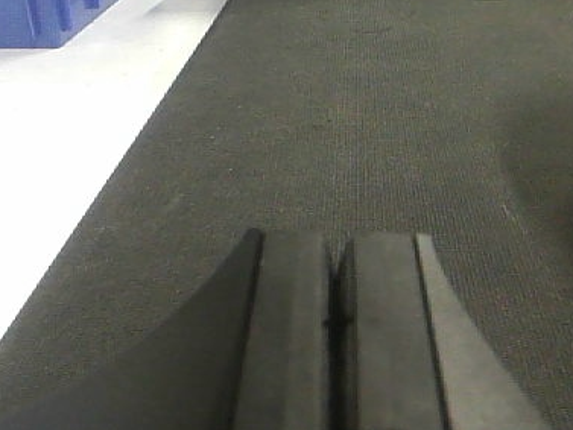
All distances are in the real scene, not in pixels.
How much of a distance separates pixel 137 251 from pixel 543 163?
253mm

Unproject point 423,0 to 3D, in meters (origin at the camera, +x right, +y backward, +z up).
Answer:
(0.157, -0.837, 0.245)

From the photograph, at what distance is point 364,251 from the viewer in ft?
0.348

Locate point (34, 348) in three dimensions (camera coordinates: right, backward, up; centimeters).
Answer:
(-10.9, -34.3, -5.7)

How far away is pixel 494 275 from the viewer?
1.200 feet

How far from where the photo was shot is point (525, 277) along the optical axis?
1.191 feet

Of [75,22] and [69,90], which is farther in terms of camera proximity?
[75,22]

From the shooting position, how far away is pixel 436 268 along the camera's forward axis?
104 millimetres

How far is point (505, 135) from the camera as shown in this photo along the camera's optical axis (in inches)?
19.96

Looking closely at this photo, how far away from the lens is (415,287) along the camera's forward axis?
9.9 cm

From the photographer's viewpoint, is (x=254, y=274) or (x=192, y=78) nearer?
(x=254, y=274)

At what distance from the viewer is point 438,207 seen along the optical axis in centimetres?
42.7

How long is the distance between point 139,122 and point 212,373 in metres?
0.543

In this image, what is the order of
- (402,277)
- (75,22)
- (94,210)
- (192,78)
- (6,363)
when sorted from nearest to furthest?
(402,277)
(6,363)
(94,210)
(192,78)
(75,22)

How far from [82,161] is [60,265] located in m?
0.158

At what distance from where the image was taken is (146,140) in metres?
0.535

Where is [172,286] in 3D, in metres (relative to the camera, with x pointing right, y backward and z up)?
(-0.055, -0.375, -0.034)

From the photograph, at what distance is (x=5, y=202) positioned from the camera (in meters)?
0.494

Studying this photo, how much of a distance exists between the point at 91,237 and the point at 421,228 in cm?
17.9

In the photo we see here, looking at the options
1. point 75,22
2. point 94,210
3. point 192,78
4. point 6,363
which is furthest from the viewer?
point 75,22

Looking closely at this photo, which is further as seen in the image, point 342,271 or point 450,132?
point 450,132

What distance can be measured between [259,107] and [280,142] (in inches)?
2.86
